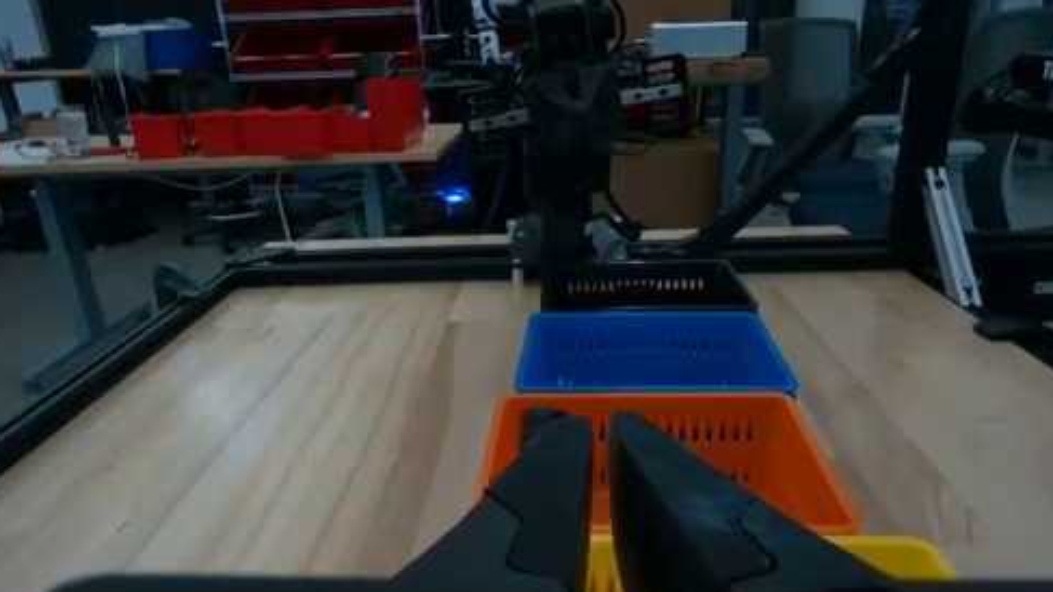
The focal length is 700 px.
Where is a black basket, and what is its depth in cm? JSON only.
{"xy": [697, 286], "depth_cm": 52.5}
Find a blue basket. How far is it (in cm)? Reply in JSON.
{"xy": [591, 351], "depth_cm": 48.0}
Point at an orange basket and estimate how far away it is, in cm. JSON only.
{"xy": [744, 431], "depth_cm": 36.6}
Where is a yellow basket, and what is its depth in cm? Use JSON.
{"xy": [902, 556], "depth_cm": 24.4}
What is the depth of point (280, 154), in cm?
205.8
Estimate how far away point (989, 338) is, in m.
0.58
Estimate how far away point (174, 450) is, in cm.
46.9
